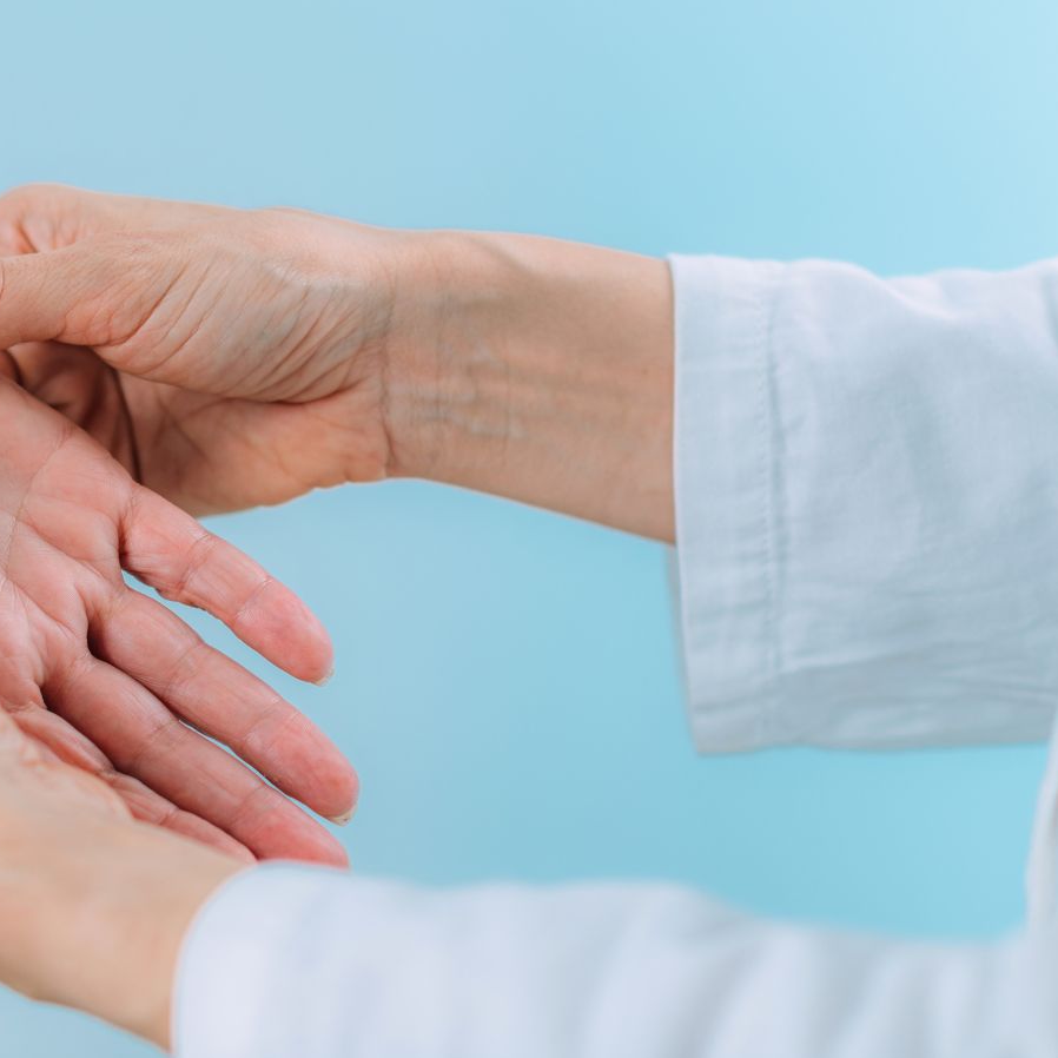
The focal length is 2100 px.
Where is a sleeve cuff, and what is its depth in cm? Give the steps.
Location: (727, 497)
Opposite edges: (720, 260), (731, 748)
Size in the image = sqrt((731 - 720)**2 + (748 - 260)**2) = 488 px
True size ~ 13.5 cm
Depth = focal length * true size / size in the image = 2100 * 13.5 / 488 = 58.1 cm
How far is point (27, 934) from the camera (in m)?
0.406
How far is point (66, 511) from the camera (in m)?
0.574
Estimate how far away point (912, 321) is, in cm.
57.2
